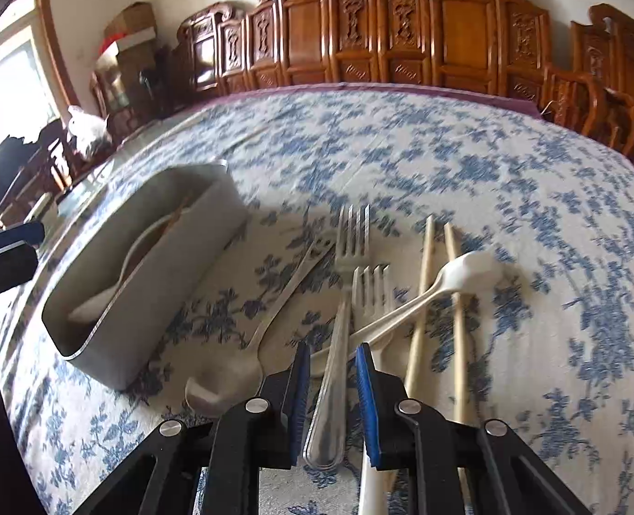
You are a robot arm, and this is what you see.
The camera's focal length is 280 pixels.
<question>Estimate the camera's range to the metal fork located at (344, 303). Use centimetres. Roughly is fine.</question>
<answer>18 centimetres</answer>
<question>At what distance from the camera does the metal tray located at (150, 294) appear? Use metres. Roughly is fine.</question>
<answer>0.17 metres</answer>
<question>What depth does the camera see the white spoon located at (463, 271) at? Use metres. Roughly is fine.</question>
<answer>0.16 metres</answer>
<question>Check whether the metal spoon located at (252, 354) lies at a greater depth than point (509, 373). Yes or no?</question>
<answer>yes</answer>
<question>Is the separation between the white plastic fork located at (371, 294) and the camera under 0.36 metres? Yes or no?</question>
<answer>yes</answer>
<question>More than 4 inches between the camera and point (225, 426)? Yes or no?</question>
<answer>no</answer>
